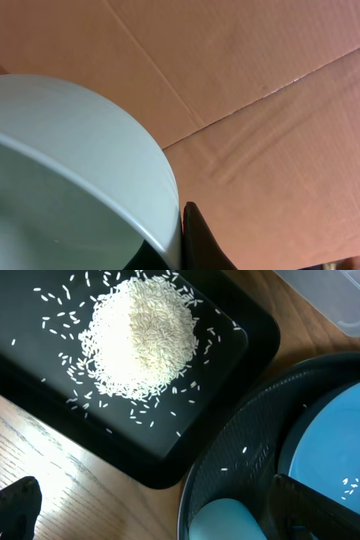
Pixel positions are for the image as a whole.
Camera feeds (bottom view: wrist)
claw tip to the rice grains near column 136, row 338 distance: 17.5 centimetres
